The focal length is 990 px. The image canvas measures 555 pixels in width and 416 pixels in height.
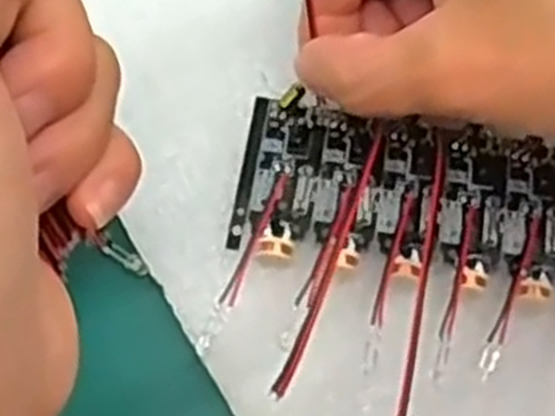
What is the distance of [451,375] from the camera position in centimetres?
23.2

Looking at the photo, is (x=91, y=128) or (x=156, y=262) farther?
(x=156, y=262)

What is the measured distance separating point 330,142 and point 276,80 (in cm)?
2.3

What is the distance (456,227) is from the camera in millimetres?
242

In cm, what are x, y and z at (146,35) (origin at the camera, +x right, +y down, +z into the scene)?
(-3.5, -4.6, 26.1)

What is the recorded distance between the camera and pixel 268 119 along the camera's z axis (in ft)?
0.824

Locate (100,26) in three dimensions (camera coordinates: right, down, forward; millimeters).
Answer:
(-47, -48, 261)

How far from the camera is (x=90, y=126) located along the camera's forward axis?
0.177m

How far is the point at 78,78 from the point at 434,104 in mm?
79

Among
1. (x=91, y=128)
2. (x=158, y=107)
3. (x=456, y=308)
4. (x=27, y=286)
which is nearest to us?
(x=27, y=286)

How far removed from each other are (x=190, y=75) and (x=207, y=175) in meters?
0.029

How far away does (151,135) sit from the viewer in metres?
0.254

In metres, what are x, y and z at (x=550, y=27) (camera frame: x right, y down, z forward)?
(0.055, -0.036, 0.194)

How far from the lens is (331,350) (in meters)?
0.234

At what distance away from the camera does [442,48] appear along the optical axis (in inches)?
8.10

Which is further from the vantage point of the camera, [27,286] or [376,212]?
[376,212]

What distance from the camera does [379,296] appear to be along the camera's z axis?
232mm

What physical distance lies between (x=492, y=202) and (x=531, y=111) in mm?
47

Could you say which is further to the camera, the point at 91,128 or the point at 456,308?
the point at 456,308

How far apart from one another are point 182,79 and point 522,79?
9.6cm

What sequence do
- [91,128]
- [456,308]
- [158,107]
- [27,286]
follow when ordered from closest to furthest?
[27,286] → [91,128] → [456,308] → [158,107]

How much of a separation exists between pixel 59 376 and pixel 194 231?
8.5 cm

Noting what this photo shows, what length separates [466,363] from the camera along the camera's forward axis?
0.233 metres
